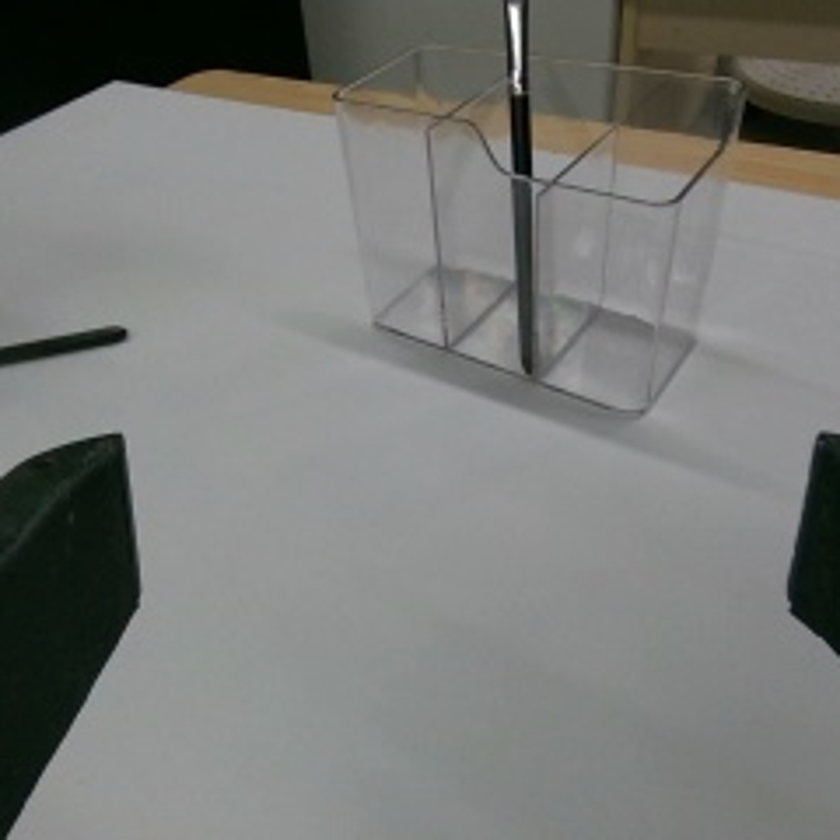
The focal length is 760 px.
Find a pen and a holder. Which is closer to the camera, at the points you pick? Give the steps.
Pen: at (99, 337), depth ≈ 34.9 cm
Holder: at (635, 127), depth ≈ 26.9 cm
Depths: 26.9 < 34.9
Closer to the camera: holder
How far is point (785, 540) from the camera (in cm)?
23.2
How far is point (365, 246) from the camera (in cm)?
30.8
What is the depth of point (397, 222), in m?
0.288
